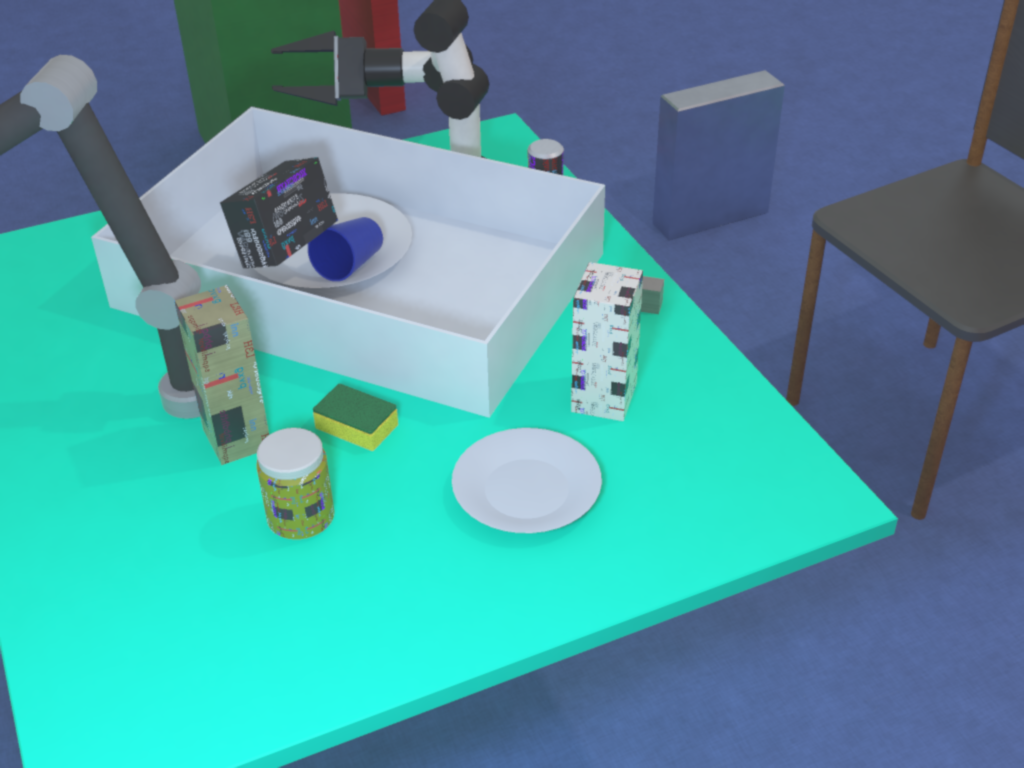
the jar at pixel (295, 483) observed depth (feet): 5
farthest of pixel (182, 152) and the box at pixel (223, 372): pixel (182, 152)
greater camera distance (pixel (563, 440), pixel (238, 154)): pixel (238, 154)
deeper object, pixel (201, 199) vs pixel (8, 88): pixel (8, 88)
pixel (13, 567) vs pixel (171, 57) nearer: pixel (13, 567)
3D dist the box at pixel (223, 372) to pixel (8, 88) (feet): 9
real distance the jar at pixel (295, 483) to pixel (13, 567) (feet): 1
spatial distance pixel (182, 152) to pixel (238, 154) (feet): 5
